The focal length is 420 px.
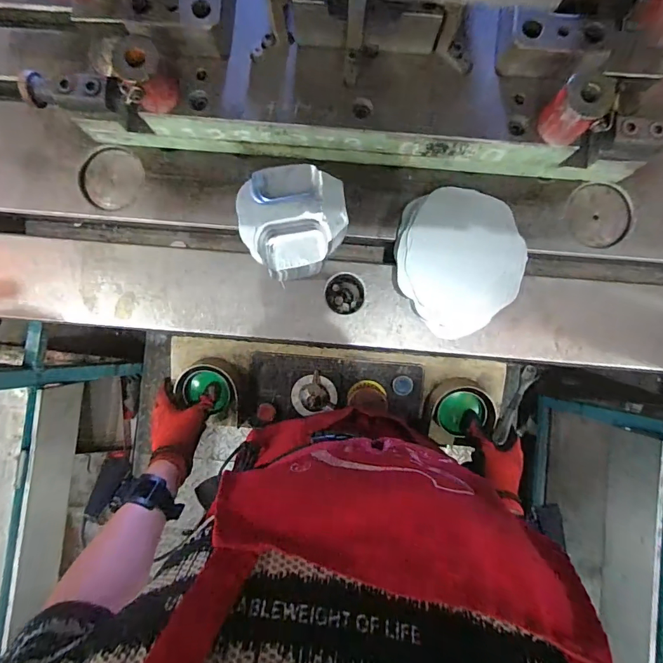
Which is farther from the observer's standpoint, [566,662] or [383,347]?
[383,347]

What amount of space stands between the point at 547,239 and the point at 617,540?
0.81 metres

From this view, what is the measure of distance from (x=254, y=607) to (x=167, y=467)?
13.35 inches

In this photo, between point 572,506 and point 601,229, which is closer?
point 601,229

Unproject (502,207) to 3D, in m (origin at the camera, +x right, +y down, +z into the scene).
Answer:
(0.209, -0.152, 0.517)

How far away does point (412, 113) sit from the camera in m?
0.47

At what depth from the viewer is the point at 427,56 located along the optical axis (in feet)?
1.51

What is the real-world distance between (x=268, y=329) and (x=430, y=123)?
0.31 meters

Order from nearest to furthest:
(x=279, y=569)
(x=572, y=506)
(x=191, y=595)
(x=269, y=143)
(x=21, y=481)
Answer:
(x=191, y=595), (x=279, y=569), (x=269, y=143), (x=21, y=481), (x=572, y=506)

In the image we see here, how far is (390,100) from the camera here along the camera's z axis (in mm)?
466

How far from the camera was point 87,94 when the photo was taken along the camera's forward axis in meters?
0.47

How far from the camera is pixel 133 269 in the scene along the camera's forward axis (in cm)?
56.0

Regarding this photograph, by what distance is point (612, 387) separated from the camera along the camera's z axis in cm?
118.4

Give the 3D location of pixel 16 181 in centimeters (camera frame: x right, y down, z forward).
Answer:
(-41.8, -20.0, 56.2)

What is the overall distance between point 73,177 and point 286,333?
0.36 metres

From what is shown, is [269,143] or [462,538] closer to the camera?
[462,538]

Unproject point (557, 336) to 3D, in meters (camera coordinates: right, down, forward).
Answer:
(0.294, 0.006, 0.548)

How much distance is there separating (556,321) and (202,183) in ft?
1.63

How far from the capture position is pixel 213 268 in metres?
0.56

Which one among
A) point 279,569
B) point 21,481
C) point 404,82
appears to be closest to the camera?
point 279,569

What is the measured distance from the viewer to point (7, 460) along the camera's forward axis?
88.3cm

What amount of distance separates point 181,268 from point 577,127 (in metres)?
0.48

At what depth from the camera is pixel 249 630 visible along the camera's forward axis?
0.702 ft
